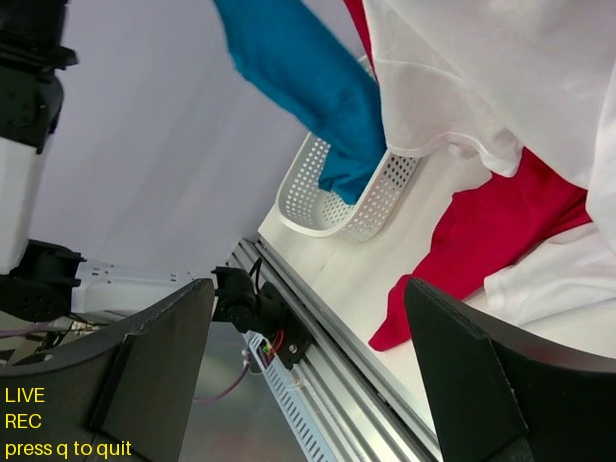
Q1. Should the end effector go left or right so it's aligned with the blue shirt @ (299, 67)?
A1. left

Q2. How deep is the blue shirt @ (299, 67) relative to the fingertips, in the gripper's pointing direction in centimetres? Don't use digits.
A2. forty-two centimetres

